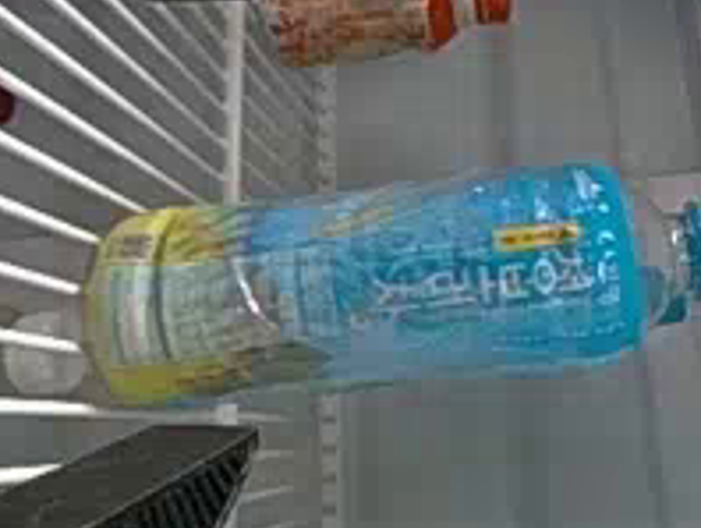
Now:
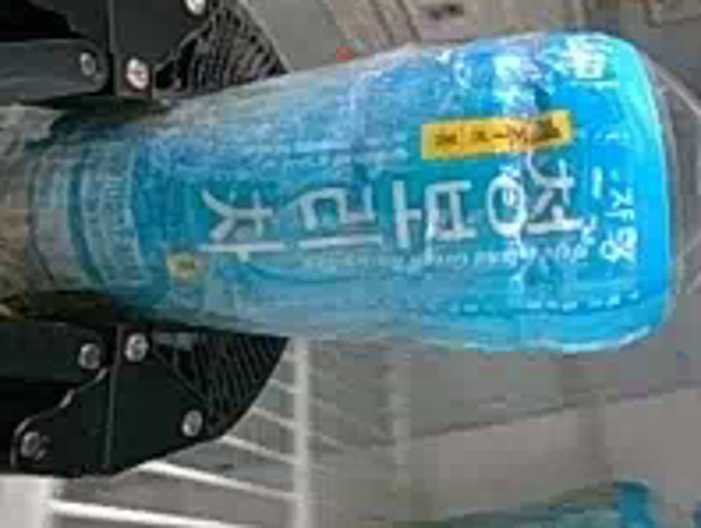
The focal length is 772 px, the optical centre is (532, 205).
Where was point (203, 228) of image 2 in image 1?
moved
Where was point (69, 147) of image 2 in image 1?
moved
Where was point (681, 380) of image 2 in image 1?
[619, 174]
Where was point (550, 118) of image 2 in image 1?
moved
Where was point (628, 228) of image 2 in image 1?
moved
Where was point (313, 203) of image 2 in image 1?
moved
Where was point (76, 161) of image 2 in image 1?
moved
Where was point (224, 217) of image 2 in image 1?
moved
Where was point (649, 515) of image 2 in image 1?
hidden
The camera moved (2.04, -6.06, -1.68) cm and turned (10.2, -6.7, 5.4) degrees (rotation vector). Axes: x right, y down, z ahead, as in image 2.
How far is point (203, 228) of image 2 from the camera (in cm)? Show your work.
Match in image 1: it moved, so can't triangulate
Depth by eye ≈ 13.1 cm
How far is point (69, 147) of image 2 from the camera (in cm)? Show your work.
Match in image 1: it moved, so can't triangulate
Depth by eye ≈ 14.2 cm
